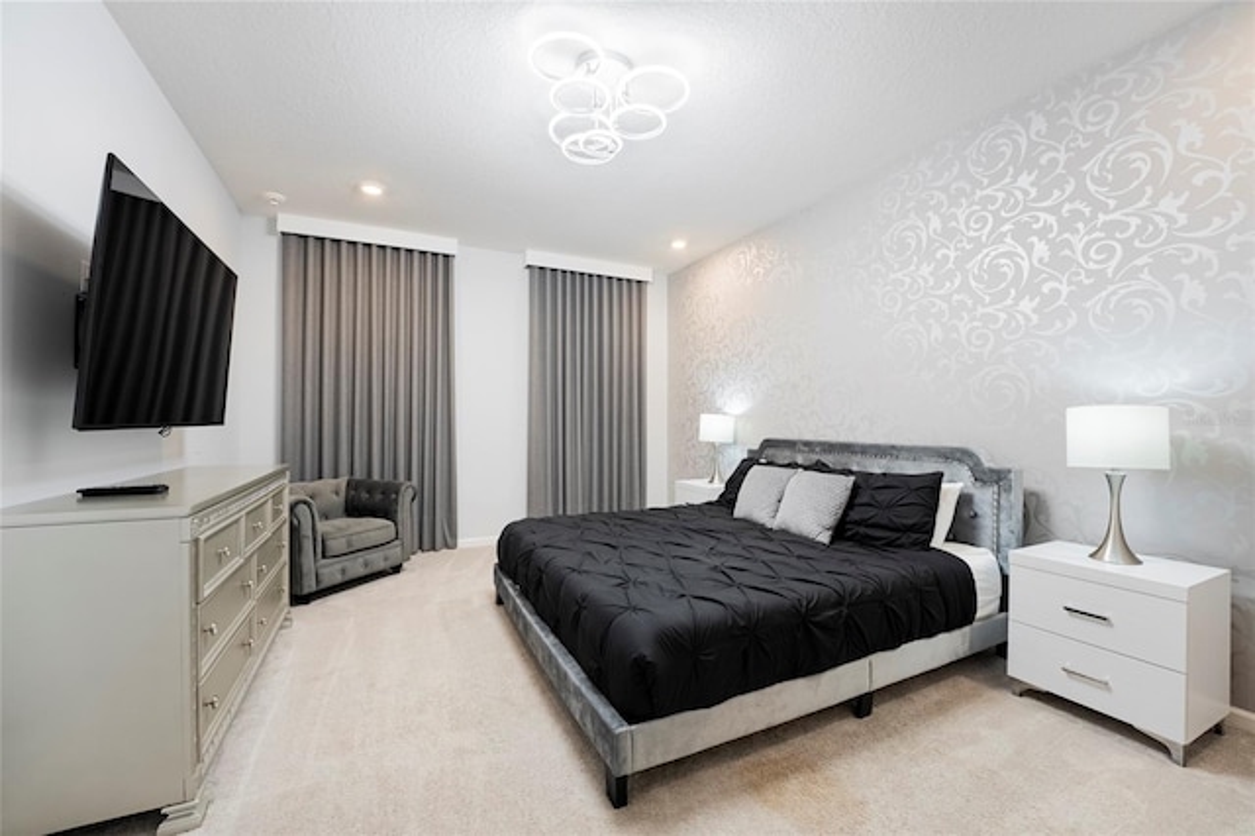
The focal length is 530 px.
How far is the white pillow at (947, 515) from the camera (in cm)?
282.4
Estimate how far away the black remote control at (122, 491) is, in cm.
179.6
